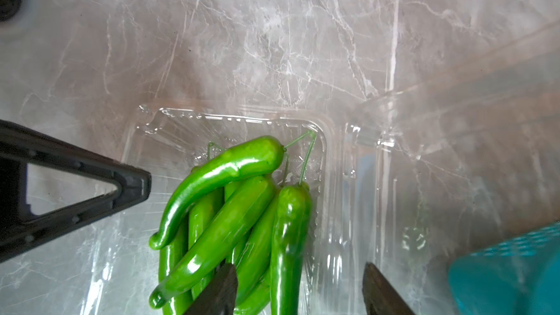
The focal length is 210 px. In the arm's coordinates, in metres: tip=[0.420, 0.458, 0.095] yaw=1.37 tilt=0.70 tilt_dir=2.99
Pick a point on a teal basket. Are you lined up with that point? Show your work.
Teal basket: at (551, 305)
Where the gripper would land if lowered vertically: (301, 263)
Offset right in the picture ≈ 0.074 m
Offset up in the picture ≈ 0.003 m
Picture right, in the arm's axes = (cos(yaw), sin(yaw)) = (cos(1.37), sin(1.37)) = (0.199, 0.980)
Picture up, in the arm's axes = (-sin(yaw), cos(yaw)) = (-0.980, 0.199)
Move = offset right × picture right + offset up × picture up = 0.074 × (0.199, 0.980) + 0.003 × (-0.980, 0.199) = (0.012, 0.073) m
Target = tip + move = (0.420, 0.458) + (0.012, 0.073) = (0.432, 0.531) m
Length of the move = √(0.012² + 0.073²) = 0.074 m
Lined up (within 0.02 m)? 0.074 ≥ 0.02, so no
